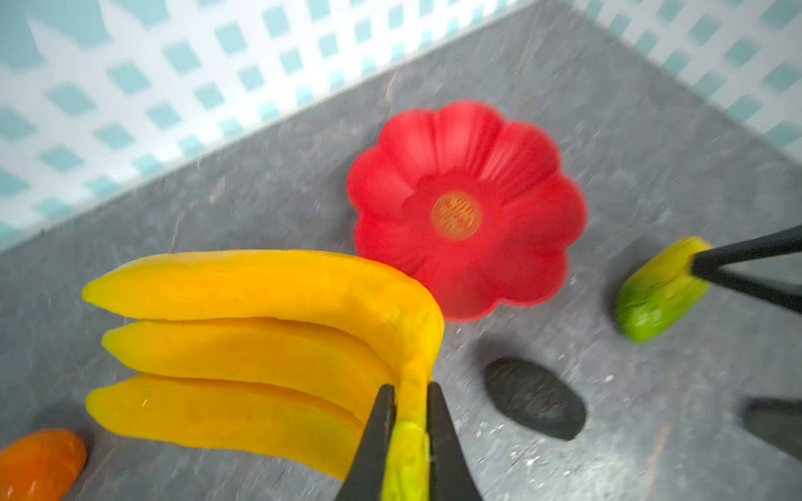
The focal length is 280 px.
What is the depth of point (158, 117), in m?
0.364
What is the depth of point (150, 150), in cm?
38.5
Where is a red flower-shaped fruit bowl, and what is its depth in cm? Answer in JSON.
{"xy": [472, 209], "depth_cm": 35.5}
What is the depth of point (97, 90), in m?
0.314
